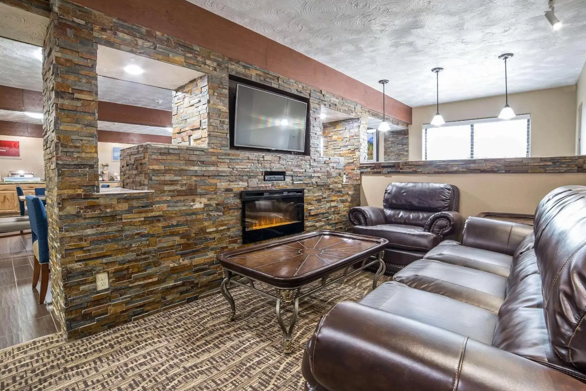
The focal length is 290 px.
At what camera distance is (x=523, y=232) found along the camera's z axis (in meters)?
2.24

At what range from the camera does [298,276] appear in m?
1.76

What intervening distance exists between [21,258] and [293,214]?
12.4ft

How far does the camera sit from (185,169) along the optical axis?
2.62 metres

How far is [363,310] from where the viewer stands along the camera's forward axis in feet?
2.92

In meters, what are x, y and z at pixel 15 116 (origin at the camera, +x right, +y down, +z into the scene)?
(-6.00, -1.73, 6.26)

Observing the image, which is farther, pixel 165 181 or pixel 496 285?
pixel 165 181

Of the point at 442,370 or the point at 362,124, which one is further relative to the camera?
the point at 362,124

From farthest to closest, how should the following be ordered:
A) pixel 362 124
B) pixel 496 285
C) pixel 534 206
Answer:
1. pixel 362 124
2. pixel 534 206
3. pixel 496 285

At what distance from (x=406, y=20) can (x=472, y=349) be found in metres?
3.24

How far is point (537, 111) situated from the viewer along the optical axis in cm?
536

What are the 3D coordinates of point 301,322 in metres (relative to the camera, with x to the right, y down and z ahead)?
(0.07, 0.97, 2.21)

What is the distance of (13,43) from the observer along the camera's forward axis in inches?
119

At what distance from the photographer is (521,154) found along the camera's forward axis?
5.70 metres

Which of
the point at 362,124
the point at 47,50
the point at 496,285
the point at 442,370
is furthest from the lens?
the point at 362,124

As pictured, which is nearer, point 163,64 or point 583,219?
point 583,219

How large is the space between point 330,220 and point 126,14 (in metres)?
3.31

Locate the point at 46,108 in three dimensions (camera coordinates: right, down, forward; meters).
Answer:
(-1.89, -0.67, 2.22)

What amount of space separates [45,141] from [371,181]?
393 cm

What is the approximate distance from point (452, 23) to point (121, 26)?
3.19m

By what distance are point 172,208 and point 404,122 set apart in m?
5.60

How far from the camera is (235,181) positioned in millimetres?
3026

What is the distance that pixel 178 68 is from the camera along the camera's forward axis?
2691 millimetres
